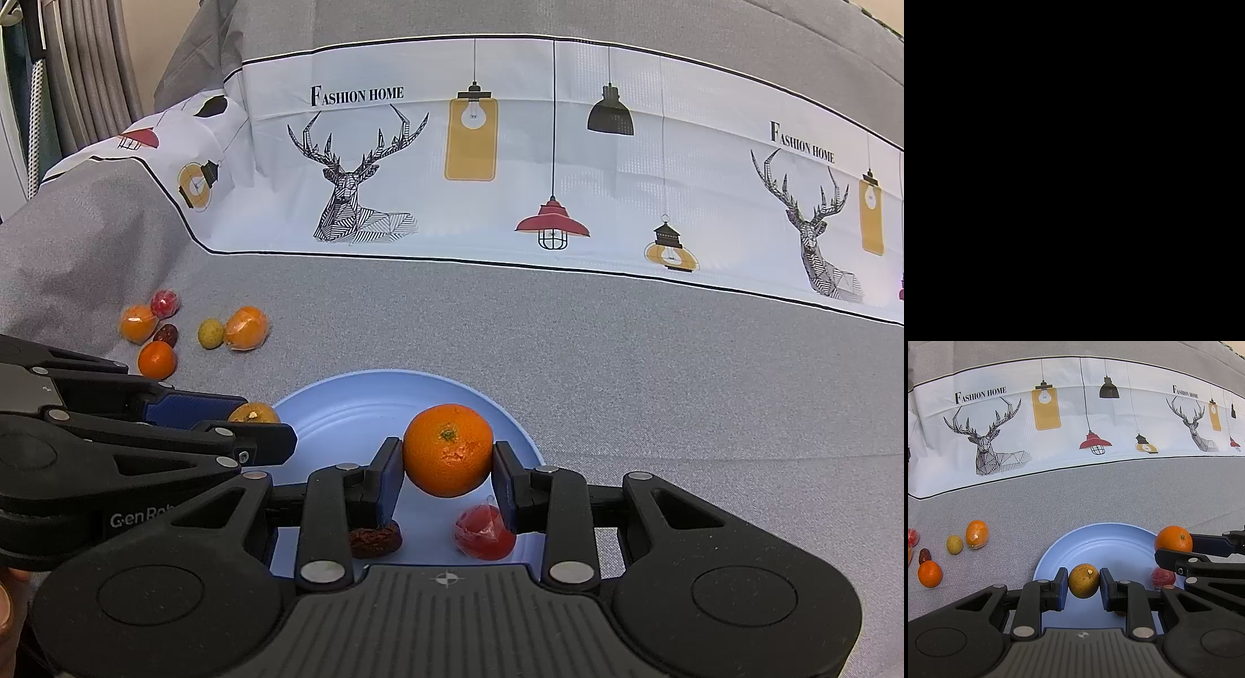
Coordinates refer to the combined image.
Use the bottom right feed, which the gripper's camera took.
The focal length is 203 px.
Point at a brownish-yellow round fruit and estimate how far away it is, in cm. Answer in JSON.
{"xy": [1084, 581], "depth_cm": 13.7}
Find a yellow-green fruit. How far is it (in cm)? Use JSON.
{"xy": [954, 543], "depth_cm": 24.5}
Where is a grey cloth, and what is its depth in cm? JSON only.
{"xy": [1091, 493], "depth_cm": 36.1}
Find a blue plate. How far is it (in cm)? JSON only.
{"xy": [1107, 537], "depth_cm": 28.2}
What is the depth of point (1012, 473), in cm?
38.4
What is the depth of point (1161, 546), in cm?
17.8
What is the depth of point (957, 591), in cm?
21.8
